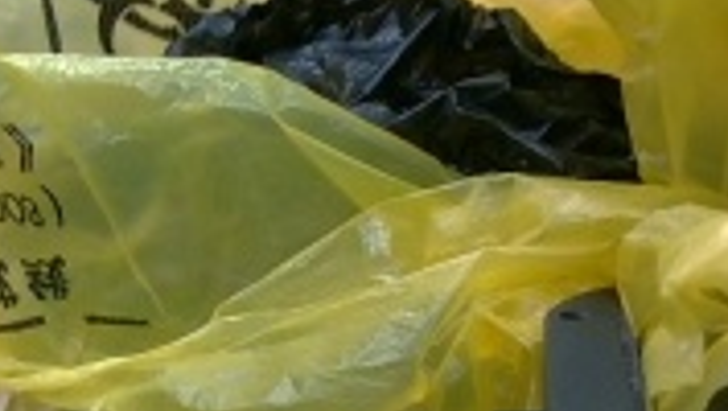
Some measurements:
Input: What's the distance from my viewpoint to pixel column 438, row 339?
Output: Roughly 10.8 centimeters from the viewpoint.
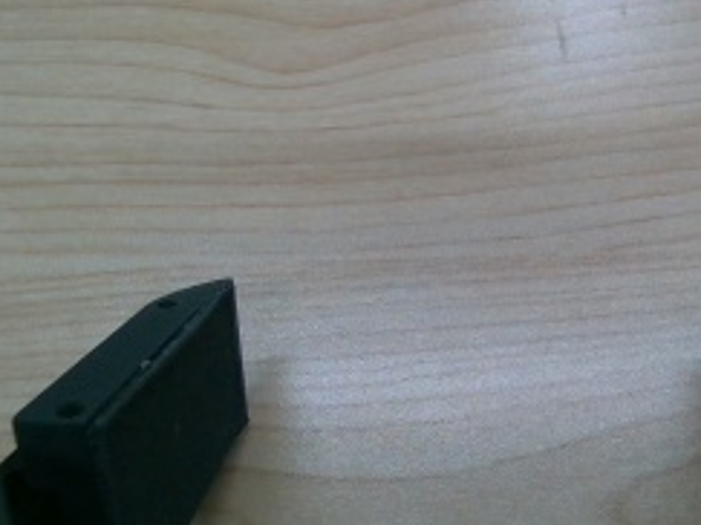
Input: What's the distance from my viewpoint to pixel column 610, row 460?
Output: Roughly 9.1 centimeters from the viewpoint.
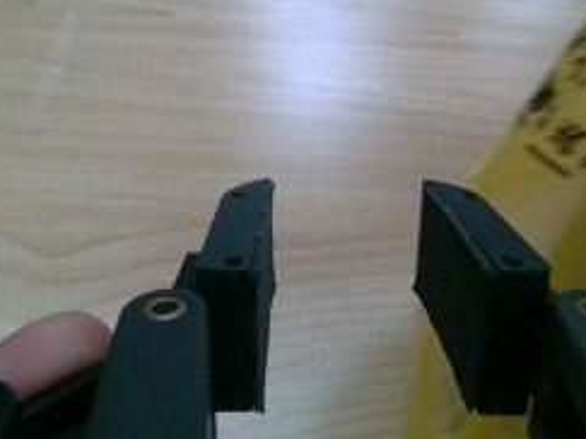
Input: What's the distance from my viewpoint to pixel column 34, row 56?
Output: Roughly 24.5 centimeters from the viewpoint.
